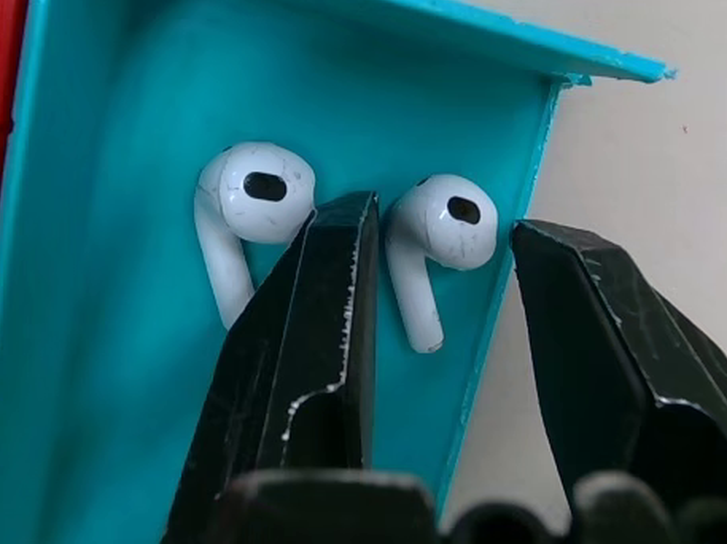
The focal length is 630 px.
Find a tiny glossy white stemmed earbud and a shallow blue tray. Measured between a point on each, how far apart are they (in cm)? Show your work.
Tiny glossy white stemmed earbud: pixel (444, 220), depth: about 9.7 cm
Shallow blue tray: pixel (182, 42), depth: about 9.4 cm
Gap across the image: about 4.8 cm
Depth gap = 9.7 - 9.4 = 0.3 cm
Total distance = sqrt(gap across the image^2 + depth gap^2) = sqrt(4.8^2 + 0.3^2) = 4.8 cm
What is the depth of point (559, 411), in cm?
7.8
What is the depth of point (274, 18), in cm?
9.6
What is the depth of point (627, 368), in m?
0.064
